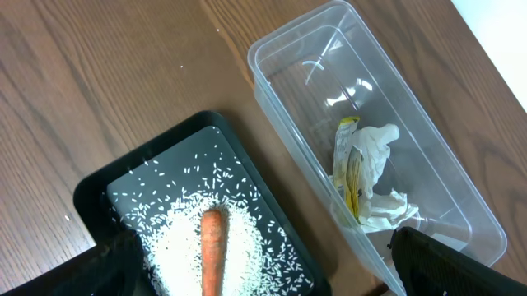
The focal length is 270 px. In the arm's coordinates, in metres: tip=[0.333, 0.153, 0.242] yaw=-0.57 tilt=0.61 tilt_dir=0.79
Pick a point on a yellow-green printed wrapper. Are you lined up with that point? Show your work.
Yellow-green printed wrapper: at (350, 178)
Spot straight below the gripper: (235, 202)
Error right in the picture ~ 0.124 m
Error up in the picture ~ 0.031 m
Picture right, in the arm's axes = (cos(yaw), sin(yaw)) = (cos(-0.57), sin(-0.57)) = (0.842, -0.540)
Picture up, in the arm's axes = (-sin(yaw), cos(yaw)) = (0.540, 0.842)
Move = error right * picture right + error up * picture up = 0.124 * (0.842, -0.540) + 0.031 * (0.540, 0.842) = (0.121, -0.041) m
New position = tip + move = (0.333, 0.153) + (0.121, -0.041) = (0.454, 0.112) m
Length of the move = sqrt(0.121**2 + (-0.041)**2) = 0.128 m
Lined up (within 0.02 m)? 0.128 >= 0.02, so no
